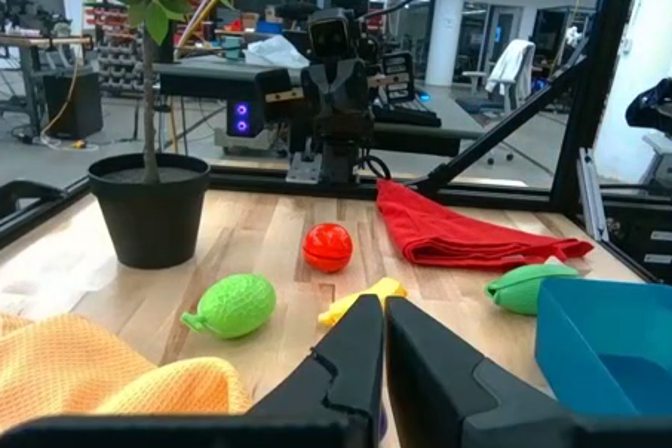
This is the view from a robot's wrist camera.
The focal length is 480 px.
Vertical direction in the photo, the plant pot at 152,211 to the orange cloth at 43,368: down.
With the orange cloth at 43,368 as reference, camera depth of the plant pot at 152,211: farther.
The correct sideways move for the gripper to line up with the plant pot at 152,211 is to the left.
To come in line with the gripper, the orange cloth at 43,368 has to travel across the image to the right.
